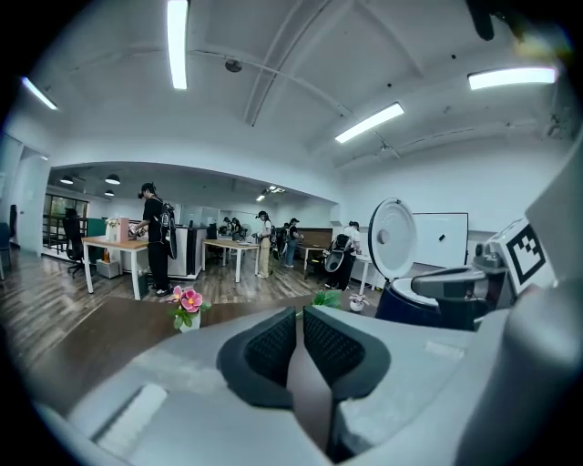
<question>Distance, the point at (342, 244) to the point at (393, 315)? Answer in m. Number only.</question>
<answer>2.11</answer>
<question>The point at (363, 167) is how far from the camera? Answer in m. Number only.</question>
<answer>3.09</answer>
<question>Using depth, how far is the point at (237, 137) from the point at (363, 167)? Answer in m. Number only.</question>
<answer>3.02</answer>
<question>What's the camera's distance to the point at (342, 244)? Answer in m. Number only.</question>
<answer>2.29</answer>
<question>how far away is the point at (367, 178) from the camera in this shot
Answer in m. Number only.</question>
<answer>3.03</answer>
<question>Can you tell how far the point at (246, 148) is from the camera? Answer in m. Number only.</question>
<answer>2.34</answer>
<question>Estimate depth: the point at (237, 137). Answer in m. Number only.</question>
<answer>2.20</answer>
